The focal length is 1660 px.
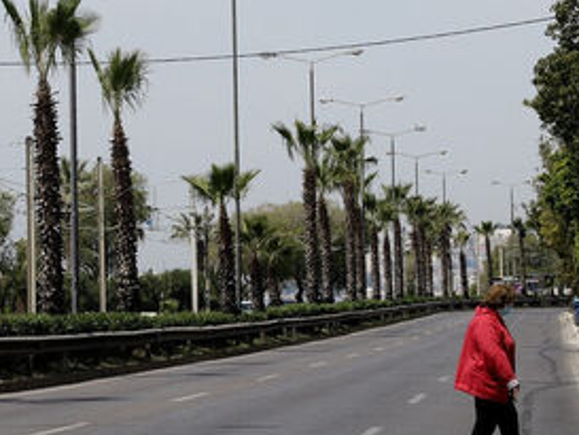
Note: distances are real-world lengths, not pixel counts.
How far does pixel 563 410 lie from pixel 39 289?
17.7 m

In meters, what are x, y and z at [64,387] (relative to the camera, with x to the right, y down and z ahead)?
(-4.55, 3.44, 33.49)

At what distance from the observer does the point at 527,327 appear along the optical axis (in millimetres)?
78046

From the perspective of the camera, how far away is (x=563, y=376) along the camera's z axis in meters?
36.0

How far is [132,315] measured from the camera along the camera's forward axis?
4366 centimetres

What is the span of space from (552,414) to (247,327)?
30295 millimetres

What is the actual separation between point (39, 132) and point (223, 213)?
2594cm

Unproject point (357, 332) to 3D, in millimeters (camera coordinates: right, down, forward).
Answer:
(3011, 5109, 74589)

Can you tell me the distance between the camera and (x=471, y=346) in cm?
1558

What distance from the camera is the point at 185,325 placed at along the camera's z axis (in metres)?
48.8

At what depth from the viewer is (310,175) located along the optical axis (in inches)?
2905

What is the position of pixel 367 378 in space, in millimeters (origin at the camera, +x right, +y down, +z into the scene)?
(1583, 3268, 33916)

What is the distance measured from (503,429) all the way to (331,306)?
5944 centimetres

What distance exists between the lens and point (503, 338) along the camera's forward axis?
1552cm

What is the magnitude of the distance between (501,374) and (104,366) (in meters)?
24.5

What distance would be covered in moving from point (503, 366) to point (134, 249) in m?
32.3

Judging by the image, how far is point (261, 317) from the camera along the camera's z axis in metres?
60.1

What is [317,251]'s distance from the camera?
75796 millimetres
